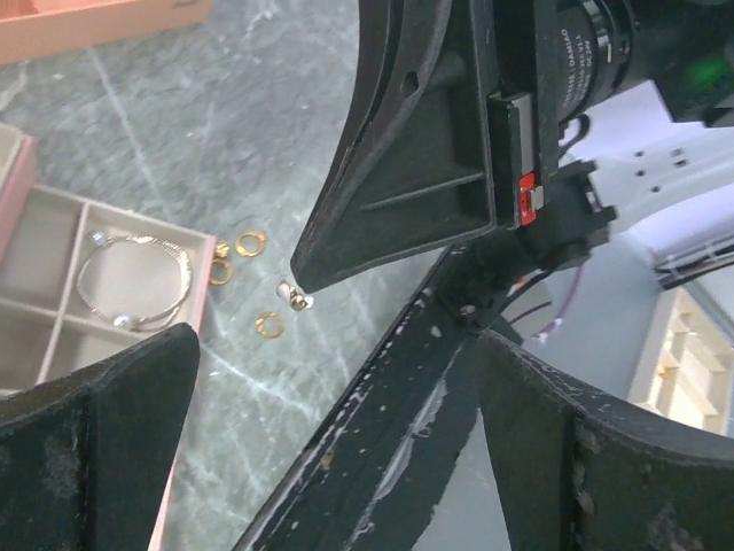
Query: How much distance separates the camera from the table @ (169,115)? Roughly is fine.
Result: Approximately 17 in.
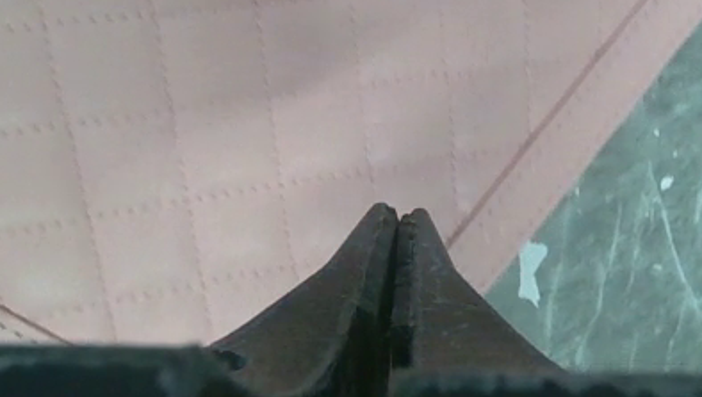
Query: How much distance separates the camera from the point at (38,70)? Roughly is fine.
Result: Approximately 7 in.
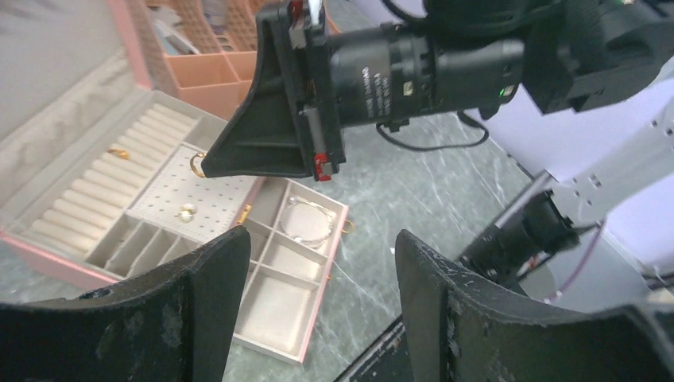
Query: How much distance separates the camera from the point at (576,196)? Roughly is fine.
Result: Approximately 18 in.
